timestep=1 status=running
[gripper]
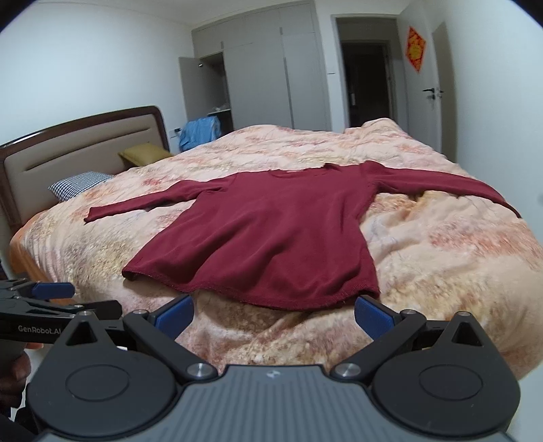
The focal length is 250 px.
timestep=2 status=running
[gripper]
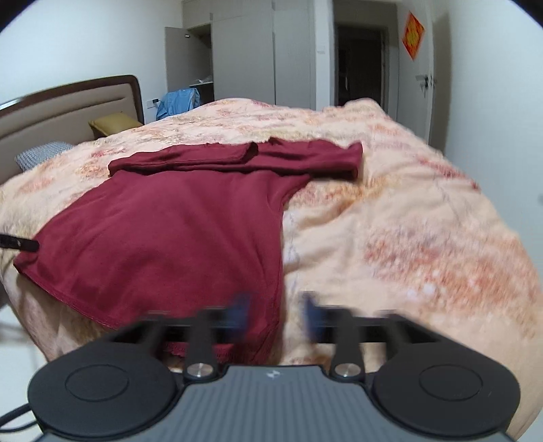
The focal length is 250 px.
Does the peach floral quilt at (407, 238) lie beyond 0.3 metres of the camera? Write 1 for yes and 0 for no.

0

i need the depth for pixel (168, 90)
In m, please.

2.55 metres

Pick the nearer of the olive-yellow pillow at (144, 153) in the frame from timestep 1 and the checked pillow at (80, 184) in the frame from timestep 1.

the checked pillow

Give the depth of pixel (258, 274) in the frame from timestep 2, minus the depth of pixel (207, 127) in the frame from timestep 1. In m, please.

-2.53 metres

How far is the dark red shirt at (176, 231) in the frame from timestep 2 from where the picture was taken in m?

0.23 metres

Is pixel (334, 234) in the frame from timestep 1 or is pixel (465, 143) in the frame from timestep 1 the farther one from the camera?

pixel (465, 143) in the frame from timestep 1

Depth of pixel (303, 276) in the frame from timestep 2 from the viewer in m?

0.19 metres

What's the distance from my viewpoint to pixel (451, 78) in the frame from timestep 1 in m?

1.70 metres

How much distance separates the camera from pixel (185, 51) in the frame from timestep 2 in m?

2.56 metres

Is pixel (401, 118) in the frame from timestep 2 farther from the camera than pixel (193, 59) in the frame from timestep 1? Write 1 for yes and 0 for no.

0

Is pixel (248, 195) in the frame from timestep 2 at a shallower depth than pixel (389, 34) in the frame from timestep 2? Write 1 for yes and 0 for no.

1

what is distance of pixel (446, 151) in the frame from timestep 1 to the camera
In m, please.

2.21 metres

